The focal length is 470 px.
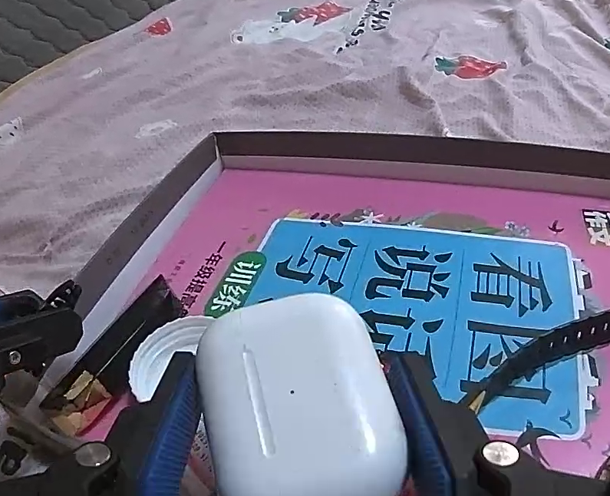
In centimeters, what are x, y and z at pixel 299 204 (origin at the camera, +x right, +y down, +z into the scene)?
(-0.3, -2.6, 28.4)

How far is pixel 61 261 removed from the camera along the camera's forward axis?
0.279m

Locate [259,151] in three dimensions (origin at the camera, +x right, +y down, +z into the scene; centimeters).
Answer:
(-3.0, -6.5, 31.2)

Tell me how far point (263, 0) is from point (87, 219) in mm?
542

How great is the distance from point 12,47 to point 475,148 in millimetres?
699

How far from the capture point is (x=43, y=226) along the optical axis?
30.5 cm

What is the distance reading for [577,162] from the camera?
243 millimetres

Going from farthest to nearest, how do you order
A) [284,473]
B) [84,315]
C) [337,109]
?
[337,109] > [84,315] > [284,473]

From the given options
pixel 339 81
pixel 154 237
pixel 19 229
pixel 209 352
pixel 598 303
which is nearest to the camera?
pixel 209 352

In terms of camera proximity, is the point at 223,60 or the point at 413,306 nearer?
the point at 413,306

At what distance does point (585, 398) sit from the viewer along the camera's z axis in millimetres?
158

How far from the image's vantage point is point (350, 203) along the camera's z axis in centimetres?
27.9

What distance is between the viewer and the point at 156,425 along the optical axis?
87mm

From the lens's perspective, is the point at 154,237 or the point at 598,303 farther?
the point at 154,237

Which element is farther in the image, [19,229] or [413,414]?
[19,229]

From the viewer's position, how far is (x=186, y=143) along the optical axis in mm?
367

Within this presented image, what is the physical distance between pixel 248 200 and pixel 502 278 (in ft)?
0.527

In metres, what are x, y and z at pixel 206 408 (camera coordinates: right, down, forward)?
(-0.023, 0.037, 0.103)

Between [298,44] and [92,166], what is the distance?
0.287 meters

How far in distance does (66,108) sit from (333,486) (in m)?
0.509

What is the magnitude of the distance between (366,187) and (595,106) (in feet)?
0.792

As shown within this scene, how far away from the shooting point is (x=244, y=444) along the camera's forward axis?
0.302 ft

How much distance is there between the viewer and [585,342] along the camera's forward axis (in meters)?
0.170
